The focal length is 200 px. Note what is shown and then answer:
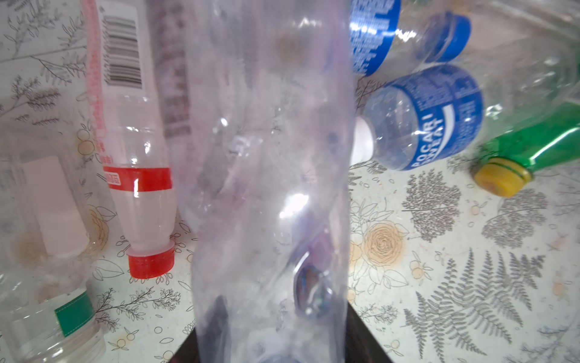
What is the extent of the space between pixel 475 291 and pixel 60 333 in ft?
1.125

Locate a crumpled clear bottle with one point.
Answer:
[269, 157]

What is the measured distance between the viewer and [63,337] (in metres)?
0.133

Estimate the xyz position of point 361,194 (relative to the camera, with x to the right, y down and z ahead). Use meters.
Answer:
(0.073, 0.003, 0.188)

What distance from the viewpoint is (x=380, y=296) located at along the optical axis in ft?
0.628

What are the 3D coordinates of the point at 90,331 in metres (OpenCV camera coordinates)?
(-0.138, 0.094, 0.145)

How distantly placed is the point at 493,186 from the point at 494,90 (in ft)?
0.293

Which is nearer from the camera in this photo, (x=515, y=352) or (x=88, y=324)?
(x=88, y=324)

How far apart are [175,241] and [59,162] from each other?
0.111 m

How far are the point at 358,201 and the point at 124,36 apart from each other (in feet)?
0.649

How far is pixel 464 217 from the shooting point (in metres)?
0.197

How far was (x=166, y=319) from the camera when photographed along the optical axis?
175 millimetres

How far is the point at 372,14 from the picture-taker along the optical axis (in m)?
0.127

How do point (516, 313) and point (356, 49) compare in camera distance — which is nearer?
point (356, 49)

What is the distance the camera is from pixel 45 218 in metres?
0.166

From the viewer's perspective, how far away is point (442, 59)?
6.32 inches

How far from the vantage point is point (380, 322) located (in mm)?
192

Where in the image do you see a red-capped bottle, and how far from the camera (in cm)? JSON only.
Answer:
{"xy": [138, 188], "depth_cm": 13.1}

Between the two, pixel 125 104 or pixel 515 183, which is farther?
pixel 515 183
